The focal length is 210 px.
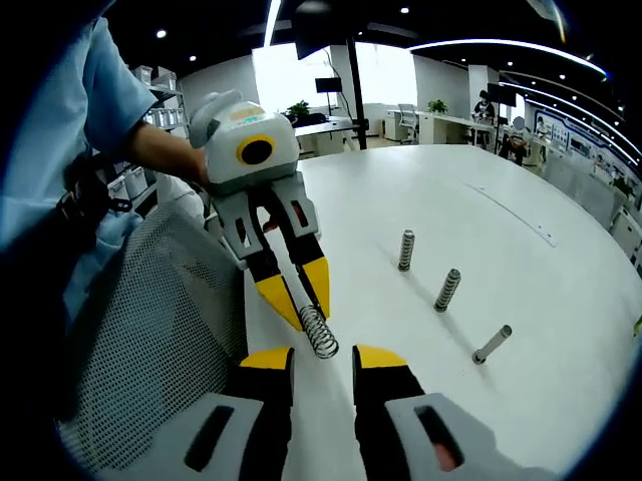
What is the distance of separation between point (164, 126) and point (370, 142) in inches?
145.58

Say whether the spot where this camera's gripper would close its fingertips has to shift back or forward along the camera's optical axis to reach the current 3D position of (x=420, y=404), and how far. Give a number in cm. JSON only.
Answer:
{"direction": "back", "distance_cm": 7.4}

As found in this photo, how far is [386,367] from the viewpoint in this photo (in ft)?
0.26

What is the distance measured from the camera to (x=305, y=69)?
10.404ft

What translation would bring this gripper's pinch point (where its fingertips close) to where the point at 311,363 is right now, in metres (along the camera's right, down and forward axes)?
(-0.017, 0.052, 0.062)

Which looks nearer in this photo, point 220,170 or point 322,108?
point 220,170

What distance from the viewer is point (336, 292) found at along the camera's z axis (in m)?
0.26

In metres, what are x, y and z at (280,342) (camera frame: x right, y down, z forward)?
(-0.048, 0.101, 0.208)

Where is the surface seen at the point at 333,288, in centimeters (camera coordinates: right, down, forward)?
(1.1, 5.0, 26.2)

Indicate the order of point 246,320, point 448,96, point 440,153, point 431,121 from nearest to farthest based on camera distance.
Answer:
point 246,320
point 440,153
point 431,121
point 448,96

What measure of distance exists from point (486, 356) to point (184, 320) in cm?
31.8

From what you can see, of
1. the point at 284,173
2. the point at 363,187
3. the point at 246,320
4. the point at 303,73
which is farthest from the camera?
the point at 303,73

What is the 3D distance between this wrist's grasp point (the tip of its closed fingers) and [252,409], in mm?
82

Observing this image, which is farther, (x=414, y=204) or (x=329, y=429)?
(x=414, y=204)

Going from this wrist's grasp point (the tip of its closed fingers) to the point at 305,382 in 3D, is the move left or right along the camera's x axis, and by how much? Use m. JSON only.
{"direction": "left", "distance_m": 0.022}

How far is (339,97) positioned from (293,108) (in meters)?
1.74

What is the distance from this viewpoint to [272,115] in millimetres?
122

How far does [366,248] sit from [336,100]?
4582 mm

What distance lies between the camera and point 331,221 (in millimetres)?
383

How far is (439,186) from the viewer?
46.2 cm

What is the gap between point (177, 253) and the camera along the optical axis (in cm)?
22.2

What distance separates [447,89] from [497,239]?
231.92 inches

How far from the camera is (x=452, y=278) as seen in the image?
18.0 centimetres

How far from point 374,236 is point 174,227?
0.30 metres

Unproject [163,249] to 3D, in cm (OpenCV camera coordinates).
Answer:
(-19.6, 0.1, 20.2)

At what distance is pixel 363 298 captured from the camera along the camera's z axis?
24.4 centimetres
